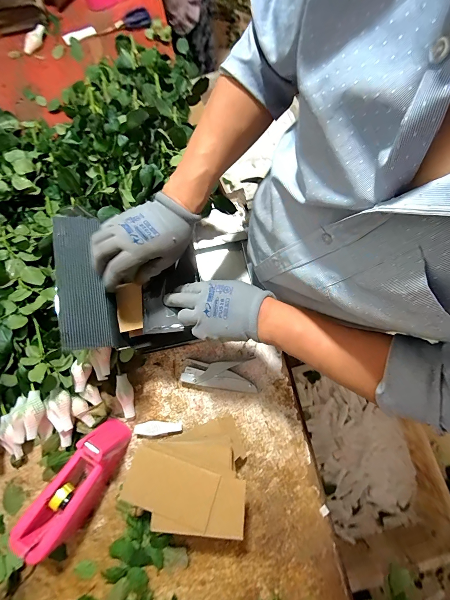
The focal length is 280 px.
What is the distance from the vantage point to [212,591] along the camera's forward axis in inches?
19.50

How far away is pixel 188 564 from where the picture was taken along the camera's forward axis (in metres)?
0.502

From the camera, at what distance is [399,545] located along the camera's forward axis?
36.98 inches

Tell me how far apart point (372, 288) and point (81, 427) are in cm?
58.1

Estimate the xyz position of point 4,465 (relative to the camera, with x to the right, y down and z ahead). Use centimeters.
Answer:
(-42.8, 32.2, 54.9)

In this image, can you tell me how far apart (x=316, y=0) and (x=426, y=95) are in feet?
0.375

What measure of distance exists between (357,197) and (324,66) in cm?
10.1

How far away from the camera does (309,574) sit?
1.607 feet

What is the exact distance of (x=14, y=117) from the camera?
0.751 metres

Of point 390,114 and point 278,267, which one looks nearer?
point 390,114

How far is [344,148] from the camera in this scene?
213 mm

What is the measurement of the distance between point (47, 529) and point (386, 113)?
66.8 centimetres

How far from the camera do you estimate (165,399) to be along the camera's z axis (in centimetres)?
57.3

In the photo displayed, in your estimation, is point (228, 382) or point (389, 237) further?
point (228, 382)

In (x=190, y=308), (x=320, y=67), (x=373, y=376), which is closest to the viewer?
(x=320, y=67)

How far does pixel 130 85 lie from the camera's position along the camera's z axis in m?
0.631

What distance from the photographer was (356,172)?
0.695 feet

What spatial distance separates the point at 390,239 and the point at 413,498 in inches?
49.29

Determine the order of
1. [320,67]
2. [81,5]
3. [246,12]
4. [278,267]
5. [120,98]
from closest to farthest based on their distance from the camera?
[320,67], [278,267], [120,98], [81,5], [246,12]

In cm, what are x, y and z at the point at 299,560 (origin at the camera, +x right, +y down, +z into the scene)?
(13.0, 45.8, 49.7)

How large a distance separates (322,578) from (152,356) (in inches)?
19.41

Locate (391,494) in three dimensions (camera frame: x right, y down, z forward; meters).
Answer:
(0.583, 0.679, 0.986)

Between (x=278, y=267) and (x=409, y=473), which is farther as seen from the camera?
(x=409, y=473)
